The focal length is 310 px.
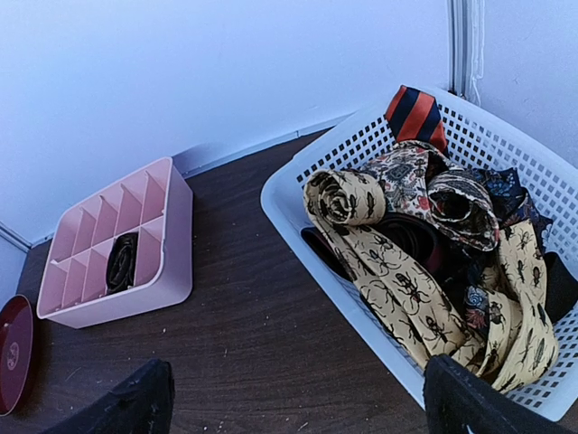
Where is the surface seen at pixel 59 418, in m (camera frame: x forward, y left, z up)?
(0.344, 0.409, -0.355)

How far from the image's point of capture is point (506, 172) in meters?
0.266

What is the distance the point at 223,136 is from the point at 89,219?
0.317 meters

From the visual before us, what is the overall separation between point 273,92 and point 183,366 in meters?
0.437

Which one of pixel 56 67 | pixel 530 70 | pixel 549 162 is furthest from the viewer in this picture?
pixel 56 67

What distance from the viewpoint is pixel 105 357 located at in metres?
0.391

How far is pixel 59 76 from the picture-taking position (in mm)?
380

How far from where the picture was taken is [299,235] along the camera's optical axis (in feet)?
0.930

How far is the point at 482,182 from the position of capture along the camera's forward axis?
296mm

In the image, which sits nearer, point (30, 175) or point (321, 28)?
point (321, 28)

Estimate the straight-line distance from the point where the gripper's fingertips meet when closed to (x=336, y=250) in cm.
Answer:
17.2

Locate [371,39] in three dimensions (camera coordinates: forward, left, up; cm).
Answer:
(42.3, -12.5, 27.9)

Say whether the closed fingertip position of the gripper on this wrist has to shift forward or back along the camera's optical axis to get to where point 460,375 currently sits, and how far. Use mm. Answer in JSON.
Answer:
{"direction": "back", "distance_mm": 19}

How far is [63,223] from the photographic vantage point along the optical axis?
1.655 feet

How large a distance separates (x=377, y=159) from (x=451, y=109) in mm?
114

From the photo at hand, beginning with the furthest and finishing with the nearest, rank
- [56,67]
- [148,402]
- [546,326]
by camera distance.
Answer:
1. [56,67]
2. [546,326]
3. [148,402]

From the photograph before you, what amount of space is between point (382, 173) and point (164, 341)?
0.357 m

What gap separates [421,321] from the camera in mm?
209

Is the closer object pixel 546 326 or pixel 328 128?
pixel 546 326

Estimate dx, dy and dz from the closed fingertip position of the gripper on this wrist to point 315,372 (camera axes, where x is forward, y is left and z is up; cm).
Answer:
(21.2, -2.3, -11.7)

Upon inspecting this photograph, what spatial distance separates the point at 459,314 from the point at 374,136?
8.97 inches

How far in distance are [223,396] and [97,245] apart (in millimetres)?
318

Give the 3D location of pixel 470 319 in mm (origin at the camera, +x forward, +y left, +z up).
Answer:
(212, -144, -85)

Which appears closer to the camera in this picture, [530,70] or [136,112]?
[530,70]

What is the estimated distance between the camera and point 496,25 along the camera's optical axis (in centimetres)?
33.7

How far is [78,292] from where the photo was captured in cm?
42.8

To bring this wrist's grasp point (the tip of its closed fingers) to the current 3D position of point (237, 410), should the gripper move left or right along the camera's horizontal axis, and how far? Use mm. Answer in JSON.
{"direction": "left", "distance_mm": 66}
